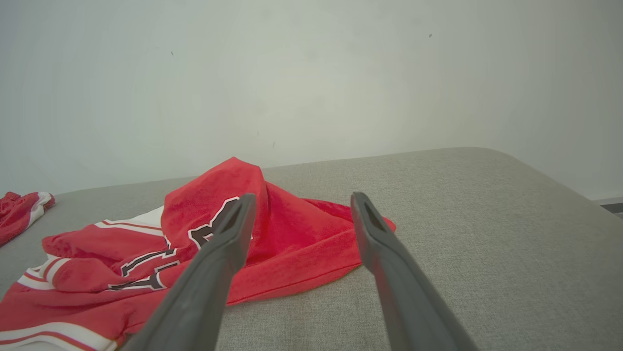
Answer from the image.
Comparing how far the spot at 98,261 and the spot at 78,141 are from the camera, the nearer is the spot at 98,261.
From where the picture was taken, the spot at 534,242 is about 22.4 centimetres away.
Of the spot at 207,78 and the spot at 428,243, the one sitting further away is the spot at 207,78.
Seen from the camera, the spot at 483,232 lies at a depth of 24.2 centimetres.
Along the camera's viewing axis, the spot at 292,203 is 25.9 centimetres out.
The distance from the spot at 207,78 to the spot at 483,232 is 60.4 centimetres.
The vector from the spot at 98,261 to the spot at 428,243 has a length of 32.5 centimetres.
